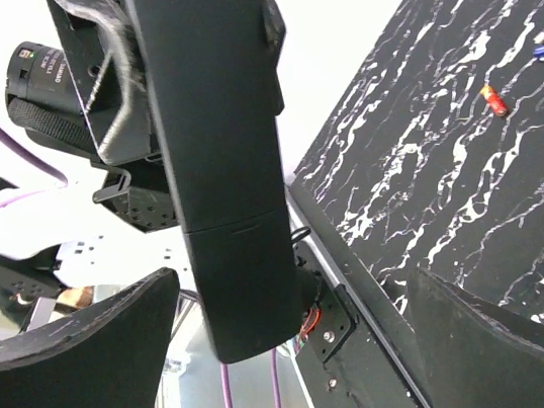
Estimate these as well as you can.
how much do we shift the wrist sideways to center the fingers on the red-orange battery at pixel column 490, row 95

8.2 inches right

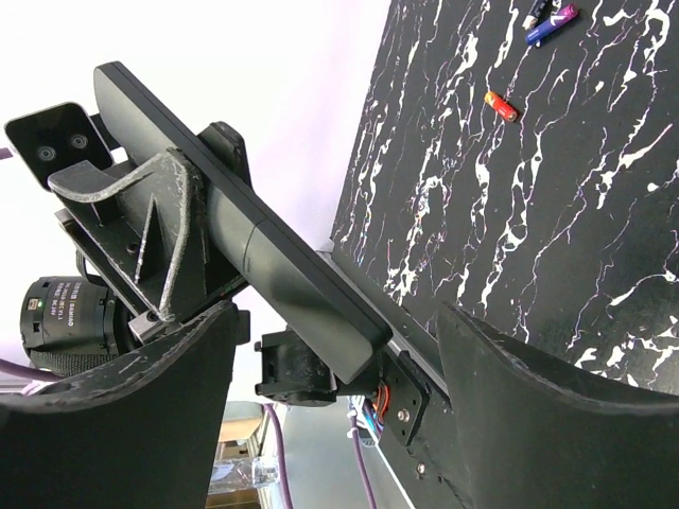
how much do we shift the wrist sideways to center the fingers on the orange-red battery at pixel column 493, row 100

5.6 inches right

